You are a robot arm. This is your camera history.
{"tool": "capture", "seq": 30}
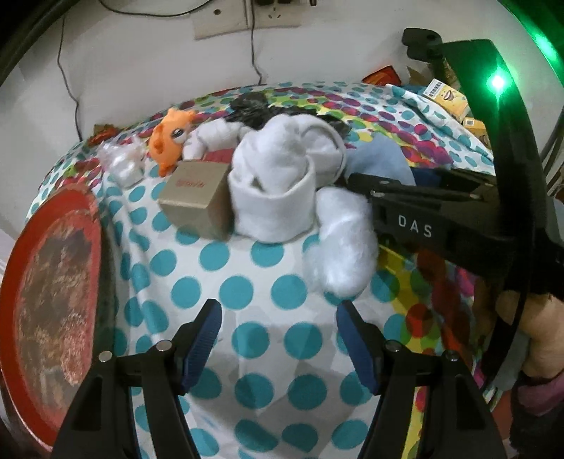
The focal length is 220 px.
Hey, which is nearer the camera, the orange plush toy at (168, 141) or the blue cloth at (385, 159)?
The blue cloth
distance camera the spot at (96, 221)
0.136 meters
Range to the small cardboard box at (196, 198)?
0.132 meters
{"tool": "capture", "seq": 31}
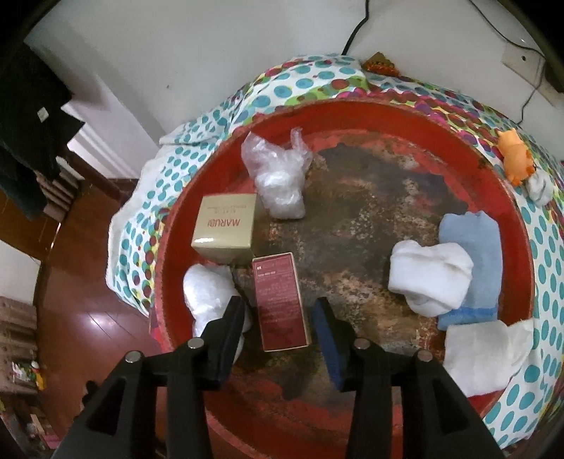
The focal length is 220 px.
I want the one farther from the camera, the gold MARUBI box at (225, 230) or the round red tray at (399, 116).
The round red tray
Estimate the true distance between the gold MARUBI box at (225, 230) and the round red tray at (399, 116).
0.209 meters
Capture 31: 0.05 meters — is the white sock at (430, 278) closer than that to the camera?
No
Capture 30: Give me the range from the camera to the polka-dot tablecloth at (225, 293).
0.146 meters
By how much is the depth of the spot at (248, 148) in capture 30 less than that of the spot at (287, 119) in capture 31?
0.079 meters
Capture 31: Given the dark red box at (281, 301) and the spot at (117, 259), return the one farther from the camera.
The spot at (117, 259)
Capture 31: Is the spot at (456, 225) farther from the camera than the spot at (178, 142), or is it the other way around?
The spot at (178, 142)
